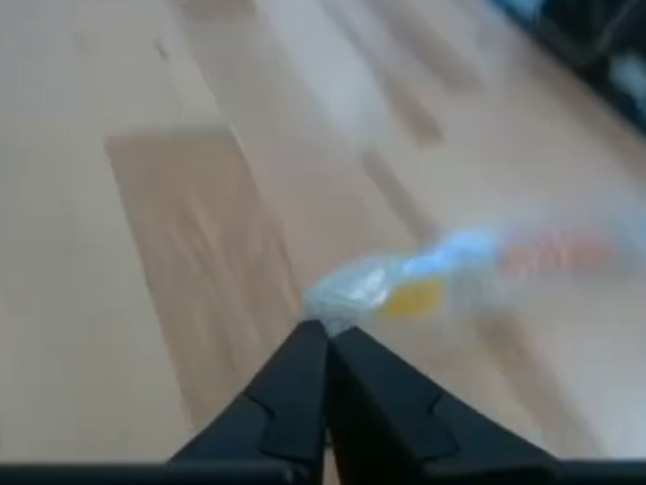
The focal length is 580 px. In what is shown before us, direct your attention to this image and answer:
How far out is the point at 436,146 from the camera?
235mm

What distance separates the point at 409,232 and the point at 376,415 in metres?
0.132

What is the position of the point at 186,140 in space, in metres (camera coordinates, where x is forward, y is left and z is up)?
(0.205, 0.050, 0.037)

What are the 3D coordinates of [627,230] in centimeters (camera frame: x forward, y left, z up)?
(22.8, -11.5, 0.4)

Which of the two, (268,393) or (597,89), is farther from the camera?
(597,89)

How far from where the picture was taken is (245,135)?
8.40 inches

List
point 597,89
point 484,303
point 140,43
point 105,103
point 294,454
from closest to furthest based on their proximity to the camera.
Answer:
point 294,454
point 484,303
point 105,103
point 140,43
point 597,89

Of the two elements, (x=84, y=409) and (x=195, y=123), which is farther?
(x=195, y=123)

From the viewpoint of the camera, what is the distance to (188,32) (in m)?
0.250

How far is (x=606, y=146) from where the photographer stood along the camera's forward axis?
10.39 inches

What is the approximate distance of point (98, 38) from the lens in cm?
23.3

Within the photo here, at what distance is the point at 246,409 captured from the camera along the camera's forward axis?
6.9 centimetres

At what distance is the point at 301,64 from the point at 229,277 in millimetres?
122

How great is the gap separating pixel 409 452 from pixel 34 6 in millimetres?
255

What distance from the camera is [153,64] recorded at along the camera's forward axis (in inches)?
9.03

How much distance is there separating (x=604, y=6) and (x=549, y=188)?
0.105 meters

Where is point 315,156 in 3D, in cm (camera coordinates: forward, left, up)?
(21.5, 0.3, 3.2)

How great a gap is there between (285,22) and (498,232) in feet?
0.475

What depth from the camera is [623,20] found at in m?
0.271

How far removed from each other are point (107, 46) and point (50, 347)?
5.55 inches

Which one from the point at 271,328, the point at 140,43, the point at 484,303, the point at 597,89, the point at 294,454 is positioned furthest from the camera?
the point at 597,89

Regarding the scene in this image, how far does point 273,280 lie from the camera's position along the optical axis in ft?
0.569

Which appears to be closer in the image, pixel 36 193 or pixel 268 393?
pixel 268 393
